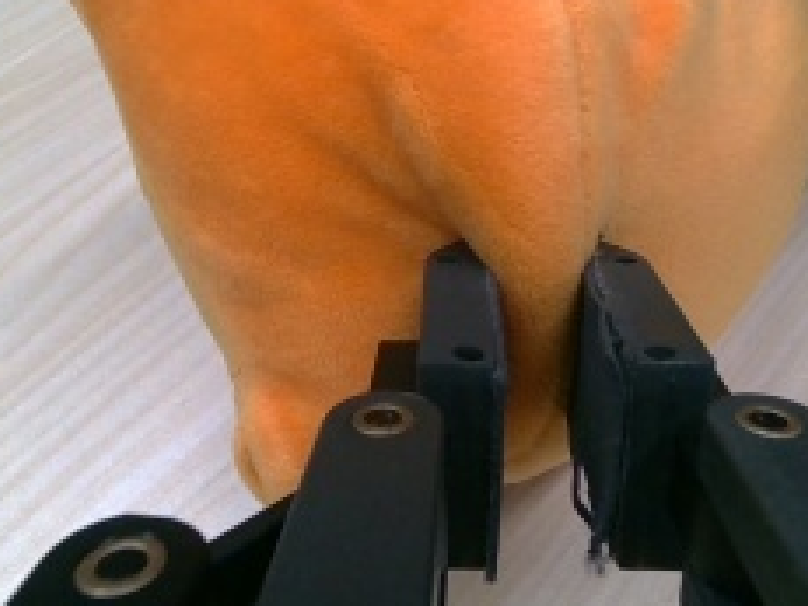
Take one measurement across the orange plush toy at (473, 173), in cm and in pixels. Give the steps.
True size ≈ 11.5 cm
Opposite edges: (141, 173), (806, 173)
Size in pixels = 806 − 141 = 665 px
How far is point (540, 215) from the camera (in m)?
0.092
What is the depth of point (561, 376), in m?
0.103
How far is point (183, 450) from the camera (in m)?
0.169
